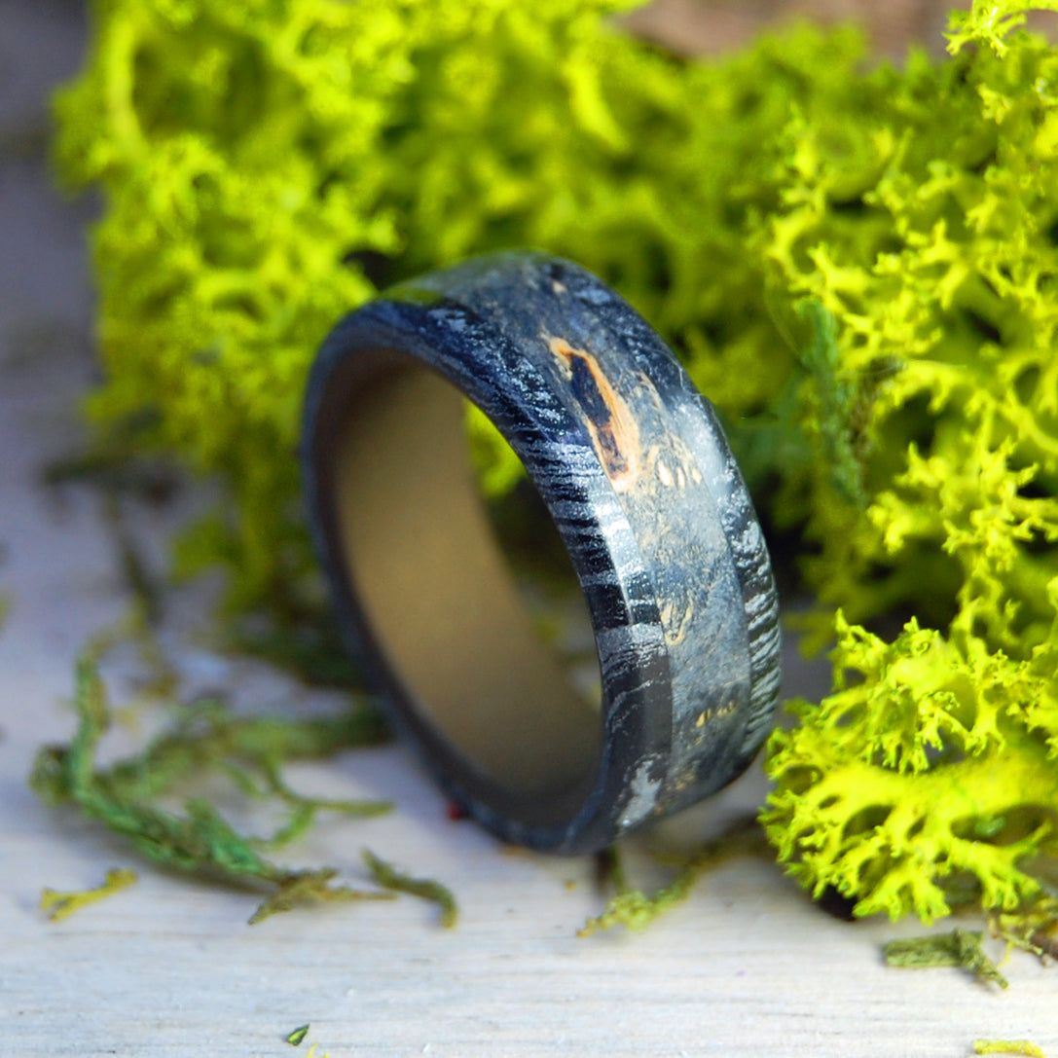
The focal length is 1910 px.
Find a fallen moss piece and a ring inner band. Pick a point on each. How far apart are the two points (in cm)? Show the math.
Fallen moss piece: at (199, 818), depth ≈ 6.5 cm
Ring inner band: at (450, 592), depth ≈ 7.4 cm
Offset across the image ≈ 1.1 cm
Depth offset = 7.4 - 6.5 = 0.9 cm
Straight-line distance = √(offset across the image² + depth offset²) = √(1.1² + 0.9²) = 1.4 cm
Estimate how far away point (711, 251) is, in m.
0.073
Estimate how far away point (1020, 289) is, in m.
0.060
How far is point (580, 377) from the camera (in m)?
0.058
